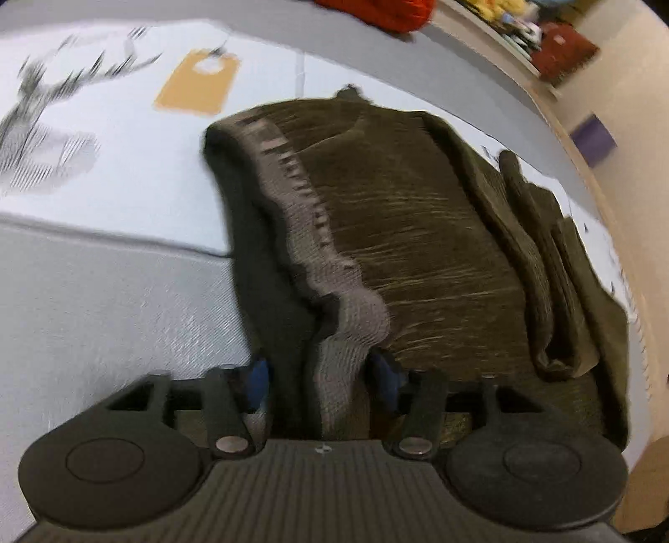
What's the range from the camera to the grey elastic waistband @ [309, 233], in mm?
The grey elastic waistband @ [309, 233] sits about 169 mm away.
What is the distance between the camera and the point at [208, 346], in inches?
6.3 in.
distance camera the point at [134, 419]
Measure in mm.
About 61 mm from the camera.
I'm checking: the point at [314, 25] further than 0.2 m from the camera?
yep
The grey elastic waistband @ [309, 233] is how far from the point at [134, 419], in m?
Around 0.129 m, point to point.
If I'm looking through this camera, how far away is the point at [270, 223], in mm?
The point at [270, 223] sits about 172 mm away.
